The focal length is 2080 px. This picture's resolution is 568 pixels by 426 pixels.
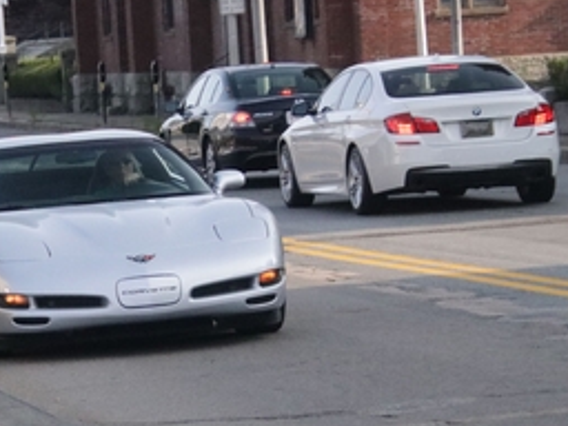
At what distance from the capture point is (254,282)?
12.1 m

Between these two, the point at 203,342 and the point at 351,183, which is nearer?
the point at 203,342

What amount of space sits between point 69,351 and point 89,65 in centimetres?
5081

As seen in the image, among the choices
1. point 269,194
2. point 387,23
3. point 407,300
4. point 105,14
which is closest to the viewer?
point 407,300

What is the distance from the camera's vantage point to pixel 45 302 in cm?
1179

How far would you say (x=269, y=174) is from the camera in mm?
28107

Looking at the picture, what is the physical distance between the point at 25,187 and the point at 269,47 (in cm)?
3560

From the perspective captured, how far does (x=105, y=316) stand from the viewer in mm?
11764

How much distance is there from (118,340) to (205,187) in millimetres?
1179

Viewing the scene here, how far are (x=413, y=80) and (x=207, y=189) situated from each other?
26.9ft

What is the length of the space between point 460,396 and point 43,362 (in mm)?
3060

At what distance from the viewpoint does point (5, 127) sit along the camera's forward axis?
177ft

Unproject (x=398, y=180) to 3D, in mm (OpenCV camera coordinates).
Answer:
(1128, -319, 20763)

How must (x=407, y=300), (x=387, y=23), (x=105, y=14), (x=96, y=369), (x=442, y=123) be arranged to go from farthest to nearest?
(x=105, y=14) > (x=387, y=23) > (x=442, y=123) > (x=407, y=300) > (x=96, y=369)

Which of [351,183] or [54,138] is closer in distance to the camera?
[54,138]

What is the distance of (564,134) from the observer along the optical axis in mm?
32526

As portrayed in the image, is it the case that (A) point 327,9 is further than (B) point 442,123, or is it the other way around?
(A) point 327,9

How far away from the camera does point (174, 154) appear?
13.7m

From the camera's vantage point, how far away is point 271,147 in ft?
86.0

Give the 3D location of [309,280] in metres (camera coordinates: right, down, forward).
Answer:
(0.19, 0.51, 15.73)

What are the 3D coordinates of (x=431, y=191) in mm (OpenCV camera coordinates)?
(1518, -218, 21669)

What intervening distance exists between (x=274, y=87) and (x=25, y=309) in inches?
595

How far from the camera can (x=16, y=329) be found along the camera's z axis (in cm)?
1186
